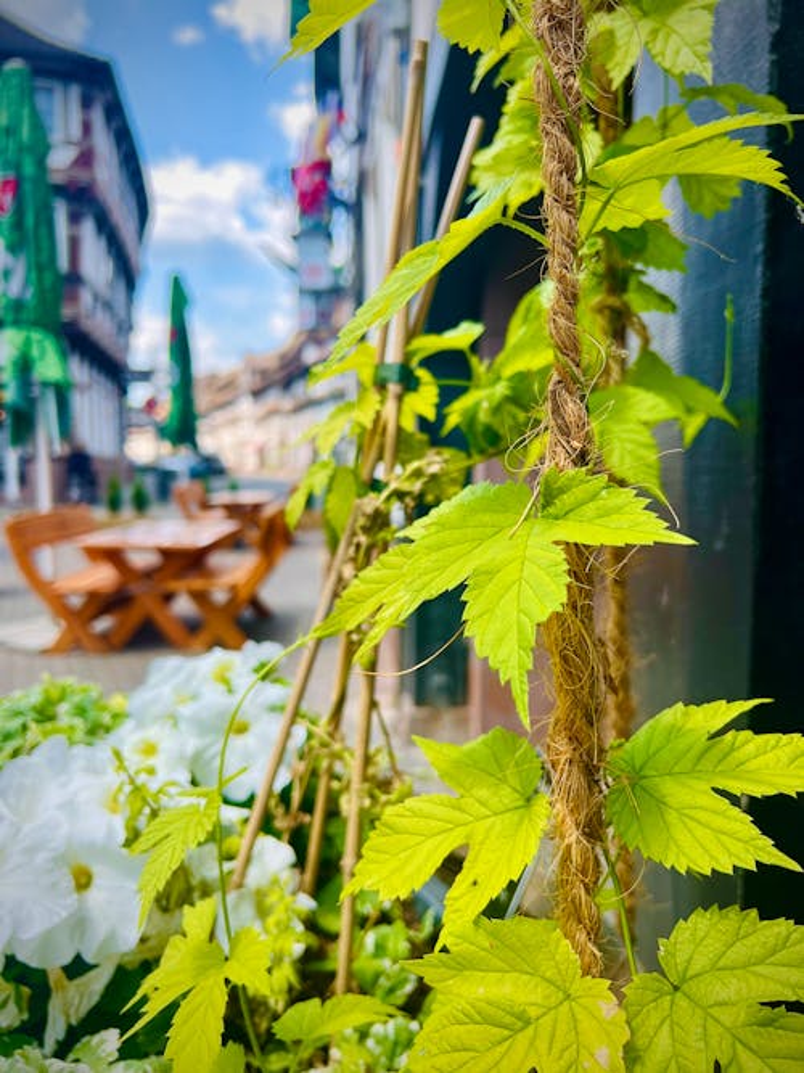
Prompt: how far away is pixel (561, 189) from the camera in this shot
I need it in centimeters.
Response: 60.0 cm or so.

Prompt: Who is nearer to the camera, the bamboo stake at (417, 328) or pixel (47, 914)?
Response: Pixel (47, 914) is the nearer one.

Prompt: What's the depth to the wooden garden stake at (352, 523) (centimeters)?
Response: Maybe 90.8 cm.

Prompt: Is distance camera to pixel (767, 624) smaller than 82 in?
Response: Yes.

